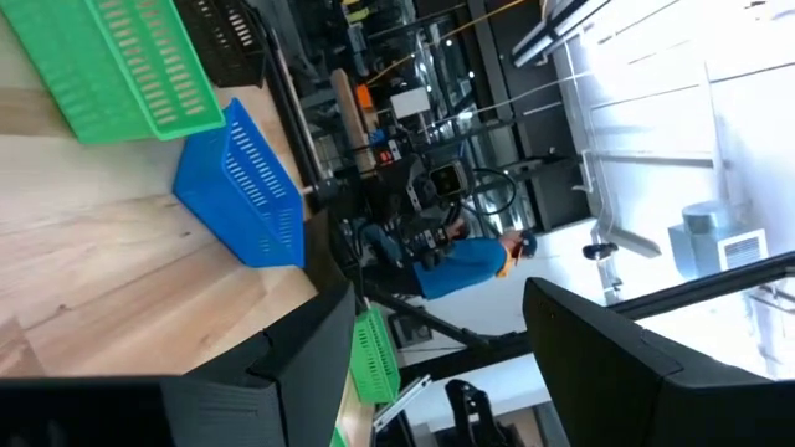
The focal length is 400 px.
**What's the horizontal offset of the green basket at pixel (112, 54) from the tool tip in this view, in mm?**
left by 181 mm

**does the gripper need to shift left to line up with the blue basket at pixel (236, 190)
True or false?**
true

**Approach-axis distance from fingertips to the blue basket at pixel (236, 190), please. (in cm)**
23.7 cm

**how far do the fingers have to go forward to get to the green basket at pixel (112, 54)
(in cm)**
15.8 cm

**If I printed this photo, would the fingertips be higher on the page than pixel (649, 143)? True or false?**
false

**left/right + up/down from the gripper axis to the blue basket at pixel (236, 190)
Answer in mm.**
left by 152 mm; down by 32 mm

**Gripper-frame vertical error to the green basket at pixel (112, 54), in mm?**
up by 72 mm

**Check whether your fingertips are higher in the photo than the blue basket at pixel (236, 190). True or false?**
false

